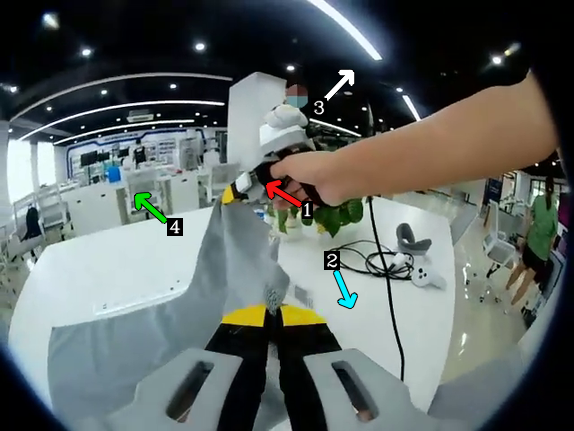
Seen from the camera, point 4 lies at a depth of 1.9 metres.
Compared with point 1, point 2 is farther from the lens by 0.1 metres.
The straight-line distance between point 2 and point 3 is 4.0 metres.
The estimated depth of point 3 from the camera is 2.7 metres.
